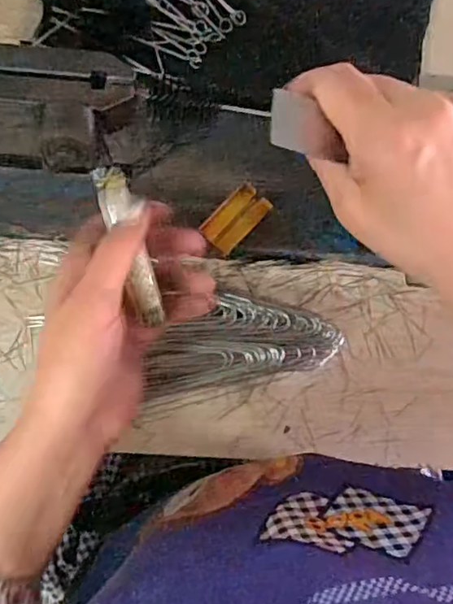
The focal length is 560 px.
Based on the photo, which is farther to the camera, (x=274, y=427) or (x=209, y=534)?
(x=274, y=427)

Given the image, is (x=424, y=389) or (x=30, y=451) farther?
(x=424, y=389)

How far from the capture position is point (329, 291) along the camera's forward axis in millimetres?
464

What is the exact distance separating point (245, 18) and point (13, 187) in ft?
0.774

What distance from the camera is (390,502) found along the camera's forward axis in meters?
0.292

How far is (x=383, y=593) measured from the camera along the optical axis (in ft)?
0.737

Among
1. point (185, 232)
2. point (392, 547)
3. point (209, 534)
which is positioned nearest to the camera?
point (392, 547)

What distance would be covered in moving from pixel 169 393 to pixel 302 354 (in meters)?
0.106

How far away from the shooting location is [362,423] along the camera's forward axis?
1.472 ft

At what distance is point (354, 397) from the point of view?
453 mm

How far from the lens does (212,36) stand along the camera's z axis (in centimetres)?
45.8

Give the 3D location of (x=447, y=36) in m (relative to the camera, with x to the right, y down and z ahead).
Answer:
(0.189, -0.228, 0.497)

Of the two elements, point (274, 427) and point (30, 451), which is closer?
point (30, 451)

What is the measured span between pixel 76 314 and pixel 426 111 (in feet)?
0.611

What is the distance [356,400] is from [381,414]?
22mm

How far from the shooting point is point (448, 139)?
24.3cm

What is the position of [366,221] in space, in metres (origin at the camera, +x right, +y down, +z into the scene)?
(0.066, -0.038, 0.269)

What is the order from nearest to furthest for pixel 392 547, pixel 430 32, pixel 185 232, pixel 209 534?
pixel 392 547
pixel 209 534
pixel 185 232
pixel 430 32

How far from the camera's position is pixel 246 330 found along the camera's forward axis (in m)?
0.420

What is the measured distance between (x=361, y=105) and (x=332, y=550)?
0.197m

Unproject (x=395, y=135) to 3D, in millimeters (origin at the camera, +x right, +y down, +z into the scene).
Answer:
(72, -71, 244)

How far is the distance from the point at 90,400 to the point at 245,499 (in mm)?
107

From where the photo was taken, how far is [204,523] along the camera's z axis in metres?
0.299
